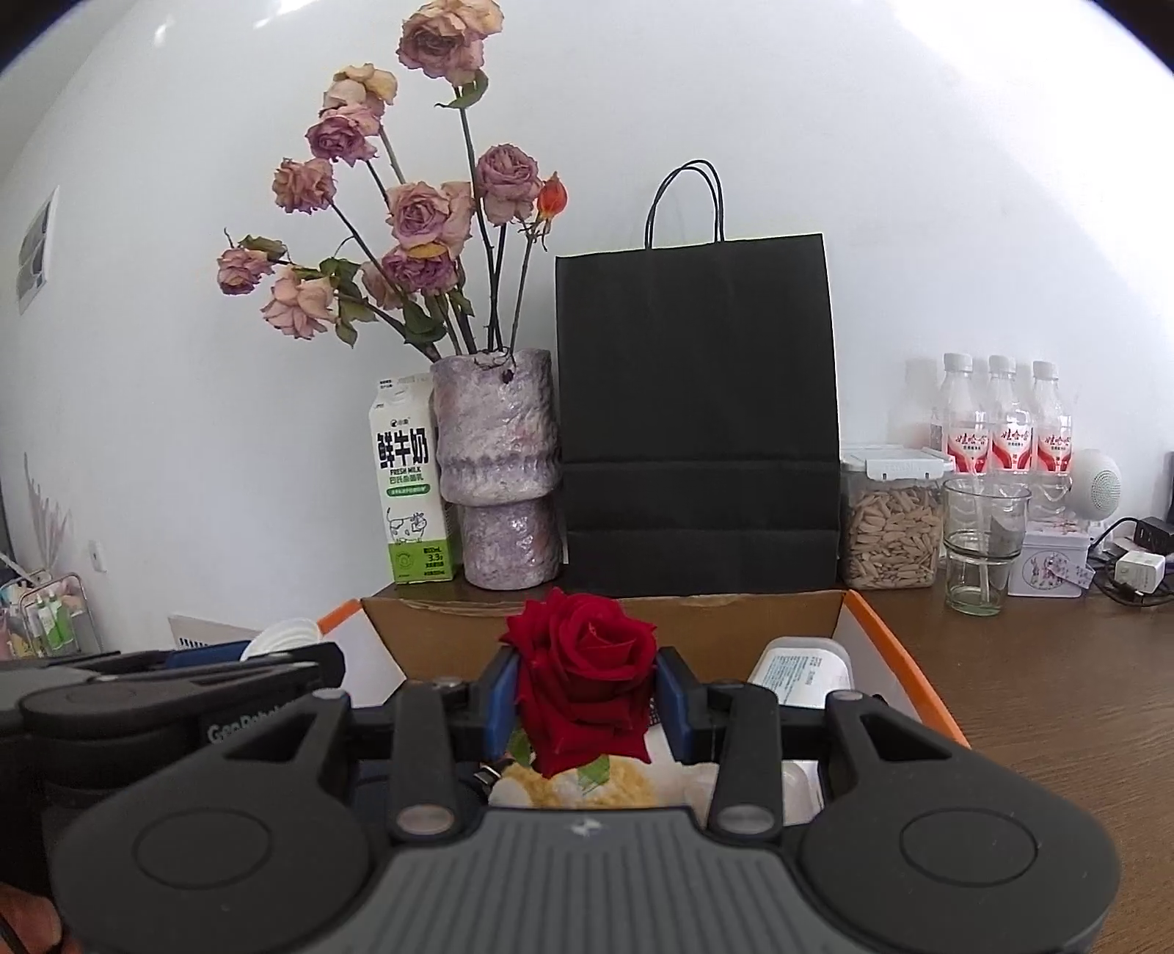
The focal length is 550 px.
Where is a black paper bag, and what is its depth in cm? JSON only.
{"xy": [695, 359], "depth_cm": 46.5}
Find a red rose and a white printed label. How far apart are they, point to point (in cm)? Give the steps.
Red rose: at (585, 677), depth ≈ 12.0 cm
White printed label: at (1012, 445), depth ≈ 44.3 cm
Gap across the image ≈ 46.4 cm
Depth gap = 44.3 - 12.0 = 32.3 cm
Total distance = √(gap across the image² + depth gap²) = √(46.4² + 32.3²) = 56.5 cm
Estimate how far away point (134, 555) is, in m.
0.950
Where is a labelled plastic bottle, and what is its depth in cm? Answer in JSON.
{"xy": [960, 432], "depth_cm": 45.4}
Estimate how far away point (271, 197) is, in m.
0.634
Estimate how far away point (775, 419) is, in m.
0.451
